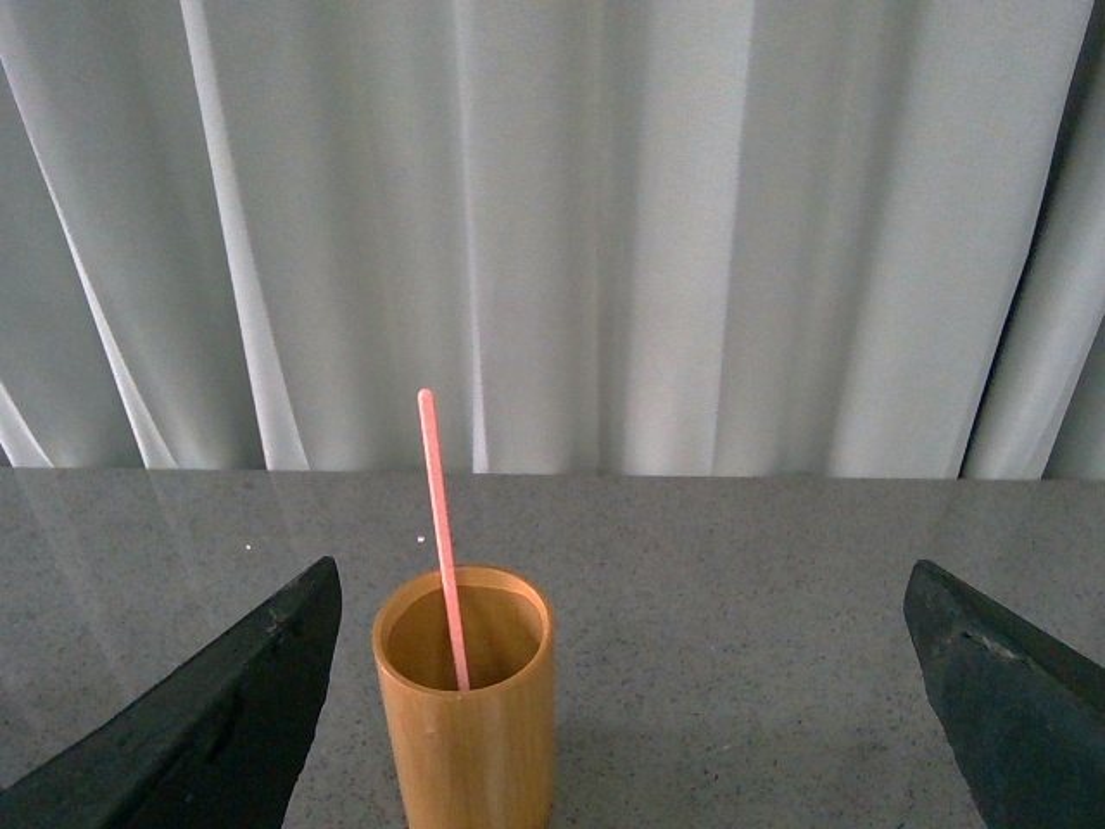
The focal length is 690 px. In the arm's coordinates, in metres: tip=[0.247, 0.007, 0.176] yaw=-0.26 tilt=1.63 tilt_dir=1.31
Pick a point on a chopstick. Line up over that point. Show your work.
Chopstick: pixel (442, 525)
Spot straight below the gripper: below the picture
Offset right in the picture ≈ -0.065 m
Offset up in the picture ≈ 0.191 m
Picture right, in the arm's axes = (cos(yaw), sin(yaw)) = (cos(-0.26), sin(-0.26)) = (0.966, -0.257)
Picture up, in the arm's axes = (-sin(yaw), cos(yaw)) = (0.257, 0.966)
Move = offset right * picture right + offset up * picture up = -0.065 * (0.966, -0.257) + 0.191 * (0.257, 0.966) = (-0.014, 0.201) m
Target = tip + move = (0.247, 0.007) + (-0.014, 0.201) = (0.233, 0.208) m
Length of the move = sqrt((-0.014)^2 + 0.201^2) = 0.201 m
Lined up to begin with (within 0.02 m)? 0.201 >= 0.02, so no
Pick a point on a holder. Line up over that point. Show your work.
Holder: pixel (468, 703)
Spot straight below the gripper: below the picture
Offset right in the picture ≈ -0.048 m
Offset up in the picture ≈ 0.118 m
Picture right, in the arm's axes = (cos(yaw), sin(yaw)) = (cos(-0.26), sin(-0.26)) = (0.966, -0.257)
Picture up, in the arm's axes = (-sin(yaw), cos(yaw)) = (0.257, 0.966)
Move = offset right * picture right + offset up * picture up = -0.048 * (0.966, -0.257) + 0.118 * (0.257, 0.966) = (-0.016, 0.126) m
Target = tip + move = (0.247, 0.007) + (-0.016, 0.126) = (0.231, 0.133) m
Length of the move = sqrt((-0.016)^2 + 0.126^2) = 0.127 m
Lined up to begin with (within 0.02 m)? 0.127 >= 0.02, so no
